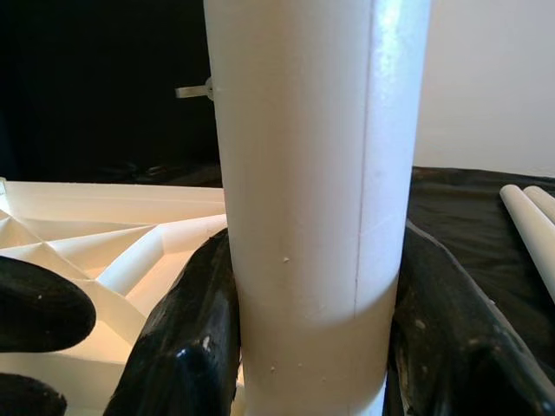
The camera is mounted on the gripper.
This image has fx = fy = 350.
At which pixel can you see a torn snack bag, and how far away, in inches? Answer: I can't find the torn snack bag in this picture.
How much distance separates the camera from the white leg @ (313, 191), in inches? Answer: Approximately 2.2 inches
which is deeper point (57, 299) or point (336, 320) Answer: Point (57, 299)
